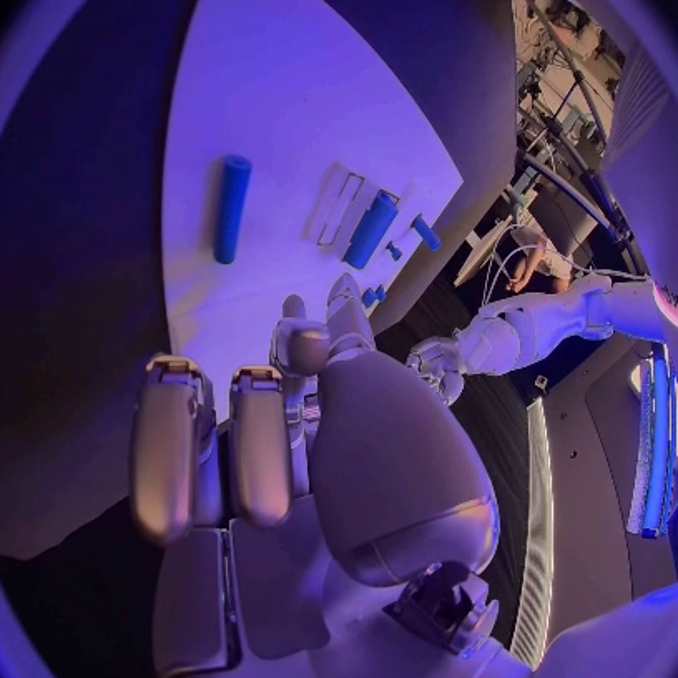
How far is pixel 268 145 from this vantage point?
0.105 meters

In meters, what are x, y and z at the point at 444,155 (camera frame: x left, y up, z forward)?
(-0.125, 0.179, 0.219)

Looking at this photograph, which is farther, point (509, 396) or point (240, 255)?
point (509, 396)

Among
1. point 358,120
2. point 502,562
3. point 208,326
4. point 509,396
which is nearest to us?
point 358,120

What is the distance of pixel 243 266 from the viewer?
0.511ft

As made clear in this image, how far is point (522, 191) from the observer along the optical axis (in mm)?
940

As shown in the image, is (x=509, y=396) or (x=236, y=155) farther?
(x=509, y=396)

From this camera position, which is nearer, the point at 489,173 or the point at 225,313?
the point at 225,313

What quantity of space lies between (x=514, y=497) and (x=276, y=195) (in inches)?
86.07

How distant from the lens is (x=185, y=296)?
0.436 ft

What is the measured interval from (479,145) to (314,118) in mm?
302

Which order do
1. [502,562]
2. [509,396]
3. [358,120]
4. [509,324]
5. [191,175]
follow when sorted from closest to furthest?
[191,175]
[358,120]
[509,324]
[502,562]
[509,396]

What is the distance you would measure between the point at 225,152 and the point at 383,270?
274mm

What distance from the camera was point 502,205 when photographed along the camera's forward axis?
1269 mm

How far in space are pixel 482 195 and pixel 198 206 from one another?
0.577 m

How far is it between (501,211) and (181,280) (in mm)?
1912

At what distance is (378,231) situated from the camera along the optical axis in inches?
7.44

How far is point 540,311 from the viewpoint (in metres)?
0.324

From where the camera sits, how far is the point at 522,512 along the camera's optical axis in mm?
1274

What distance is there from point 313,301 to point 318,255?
0.217 ft

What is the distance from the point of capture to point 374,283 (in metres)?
0.352

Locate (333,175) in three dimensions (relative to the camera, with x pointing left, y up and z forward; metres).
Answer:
(0.005, 0.097, 0.150)

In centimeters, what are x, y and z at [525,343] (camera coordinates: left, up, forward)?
(-34.5, 0.0, 32.7)
